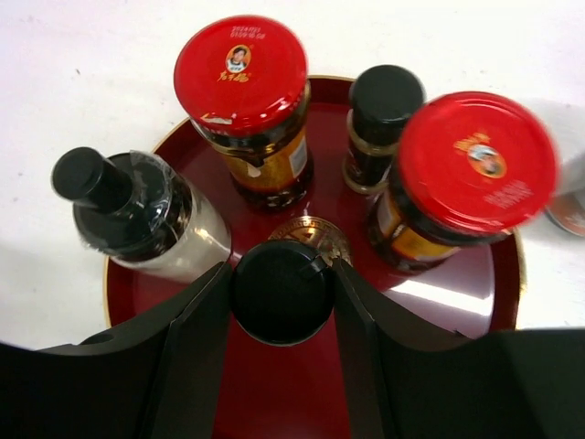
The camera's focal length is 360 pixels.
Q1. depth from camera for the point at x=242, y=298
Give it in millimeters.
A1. Its depth is about 135 mm.

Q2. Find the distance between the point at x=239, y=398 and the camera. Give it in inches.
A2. Somewhere near 10.1 in.

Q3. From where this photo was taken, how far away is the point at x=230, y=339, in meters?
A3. It's roughly 0.268 m from the lens.

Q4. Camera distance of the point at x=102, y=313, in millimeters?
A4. I'd say 284 mm.

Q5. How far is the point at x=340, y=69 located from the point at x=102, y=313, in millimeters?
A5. Roughly 292 mm in a straight line.

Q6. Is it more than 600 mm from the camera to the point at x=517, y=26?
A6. No.

